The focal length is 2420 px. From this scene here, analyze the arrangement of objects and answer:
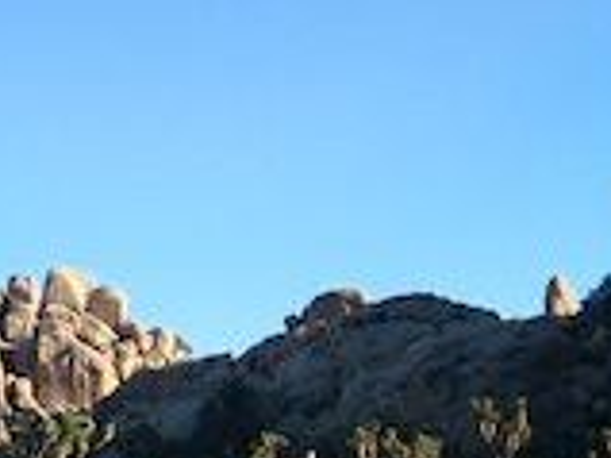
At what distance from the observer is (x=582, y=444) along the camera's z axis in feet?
261

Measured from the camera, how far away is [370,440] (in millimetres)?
72177

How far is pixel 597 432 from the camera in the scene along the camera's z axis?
77.6 meters

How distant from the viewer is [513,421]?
7838cm

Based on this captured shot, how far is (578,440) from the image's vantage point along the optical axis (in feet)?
263
